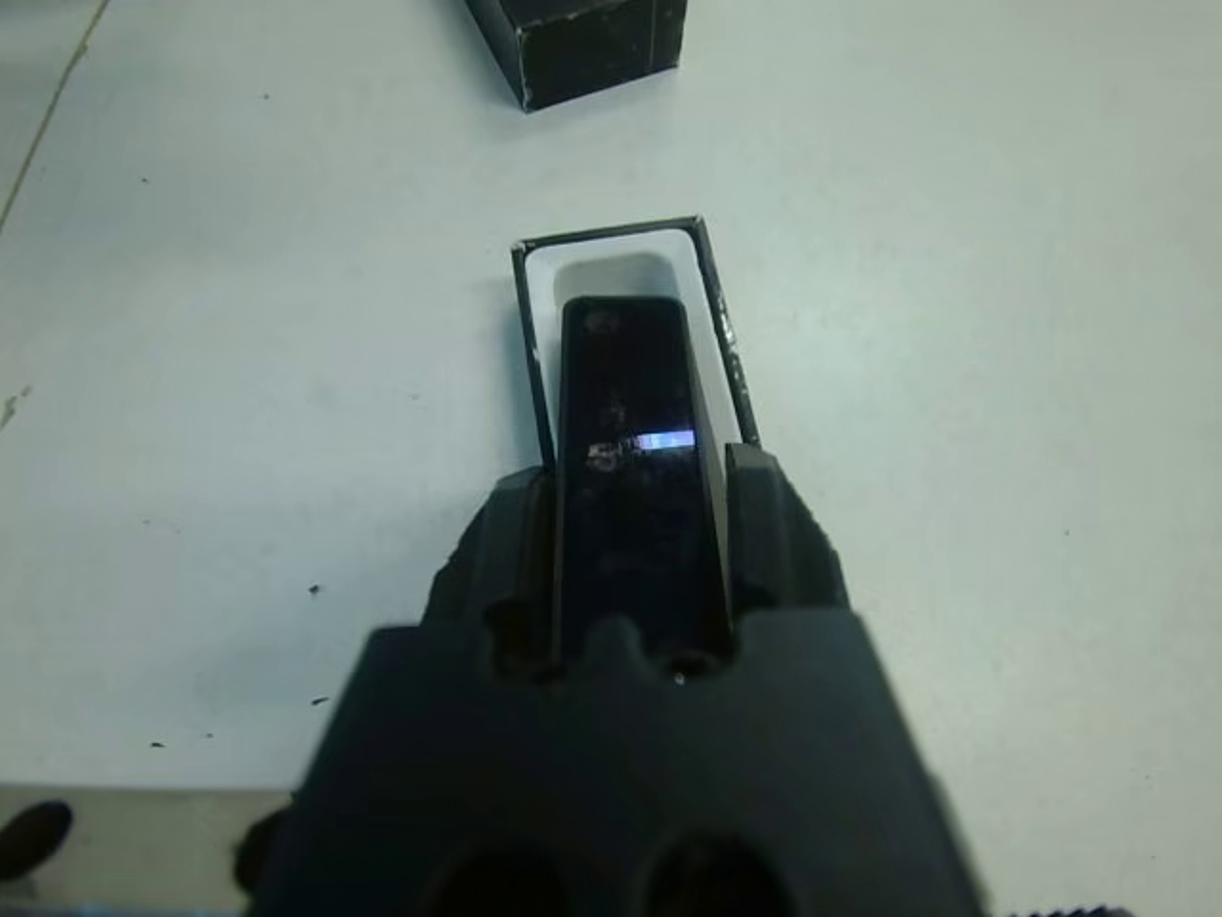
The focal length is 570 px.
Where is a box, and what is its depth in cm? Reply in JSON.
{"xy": [558, 48], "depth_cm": 15.6}
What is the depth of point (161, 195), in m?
0.159
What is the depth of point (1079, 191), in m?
0.174
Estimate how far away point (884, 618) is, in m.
0.140
